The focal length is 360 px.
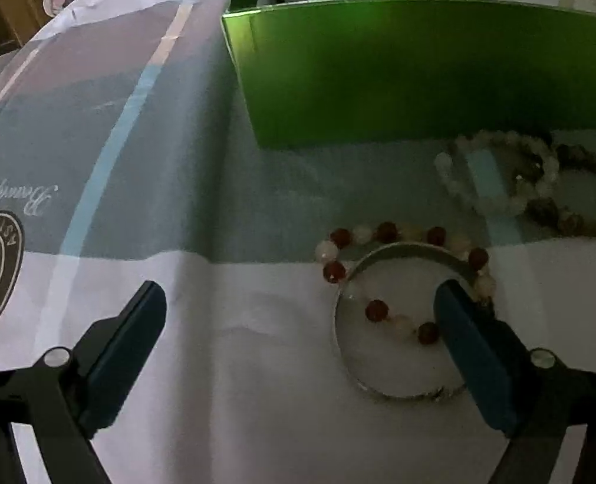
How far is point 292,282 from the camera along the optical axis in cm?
13.7

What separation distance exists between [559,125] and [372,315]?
0.478 ft

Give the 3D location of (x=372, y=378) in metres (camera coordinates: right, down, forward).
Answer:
(0.025, 0.047, 0.117)

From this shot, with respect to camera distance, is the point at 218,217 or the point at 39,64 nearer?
the point at 218,217

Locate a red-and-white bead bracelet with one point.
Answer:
(387,235)

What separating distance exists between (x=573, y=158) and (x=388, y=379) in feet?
0.464

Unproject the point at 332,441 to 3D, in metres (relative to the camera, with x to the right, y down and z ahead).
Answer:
(0.011, 0.067, 0.107)

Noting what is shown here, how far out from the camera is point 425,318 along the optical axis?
12.4 centimetres

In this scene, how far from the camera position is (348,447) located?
0.347ft

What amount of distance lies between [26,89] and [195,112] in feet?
0.720

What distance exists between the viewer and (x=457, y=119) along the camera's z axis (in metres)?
0.152

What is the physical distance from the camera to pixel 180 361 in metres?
0.125

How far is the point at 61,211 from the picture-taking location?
0.168 metres

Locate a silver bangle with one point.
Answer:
(357, 369)

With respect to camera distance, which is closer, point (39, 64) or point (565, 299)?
point (565, 299)

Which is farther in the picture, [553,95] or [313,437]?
[553,95]

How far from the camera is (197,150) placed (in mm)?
173

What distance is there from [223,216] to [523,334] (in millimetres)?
132

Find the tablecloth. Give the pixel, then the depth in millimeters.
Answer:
(92, 176), 178 millimeters

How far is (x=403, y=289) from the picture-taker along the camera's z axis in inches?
5.14
